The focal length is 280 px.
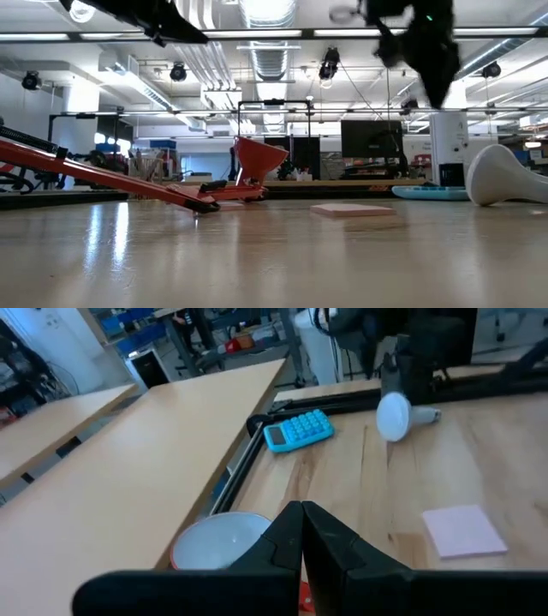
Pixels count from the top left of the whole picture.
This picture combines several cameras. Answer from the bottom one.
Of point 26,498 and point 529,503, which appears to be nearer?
point 529,503

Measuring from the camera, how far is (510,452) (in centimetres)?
44.9

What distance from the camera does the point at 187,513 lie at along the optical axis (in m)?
0.56

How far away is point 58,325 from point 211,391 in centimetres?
322.8

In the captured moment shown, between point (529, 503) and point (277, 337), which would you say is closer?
point (529, 503)

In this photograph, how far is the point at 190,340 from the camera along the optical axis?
3.51 m

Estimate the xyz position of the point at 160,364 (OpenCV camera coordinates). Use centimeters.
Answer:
(-59.8, -52.0, 142.4)

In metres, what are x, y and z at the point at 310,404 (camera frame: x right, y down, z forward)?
(0.092, -0.163, 0.749)

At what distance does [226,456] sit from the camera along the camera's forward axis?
694 millimetres

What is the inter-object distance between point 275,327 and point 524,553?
2.76 meters

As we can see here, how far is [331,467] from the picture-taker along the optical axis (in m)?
0.55

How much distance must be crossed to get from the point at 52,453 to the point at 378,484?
1171mm

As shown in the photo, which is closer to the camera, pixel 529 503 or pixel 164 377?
pixel 529 503

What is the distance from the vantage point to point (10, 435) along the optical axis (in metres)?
1.33

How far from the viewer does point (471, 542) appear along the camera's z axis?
1.164 feet

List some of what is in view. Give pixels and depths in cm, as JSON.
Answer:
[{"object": "blue calculator", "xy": [298, 430], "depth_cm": 63.8}]

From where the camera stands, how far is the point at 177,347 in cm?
322.1

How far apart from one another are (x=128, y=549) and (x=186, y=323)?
358.3 cm
